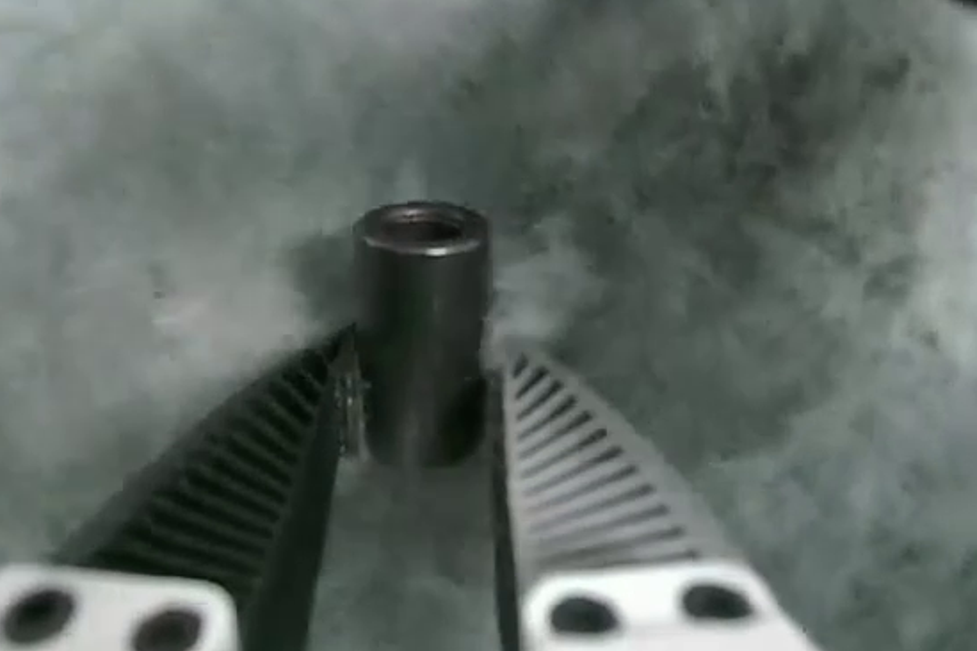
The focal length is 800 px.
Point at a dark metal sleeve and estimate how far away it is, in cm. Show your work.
Location: (422, 322)
Endpoints: (423, 201), (423, 465)
Span in pixels = 465 − 201 = 264 px
Actual span ≈ 3.9 cm
Distance from the camera = focal length × actual span ÷ span in pixels = 800 × 3.9 ÷ 264 = 11.8 cm
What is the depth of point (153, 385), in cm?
13.9
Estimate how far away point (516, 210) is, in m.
0.131
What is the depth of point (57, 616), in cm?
7.5
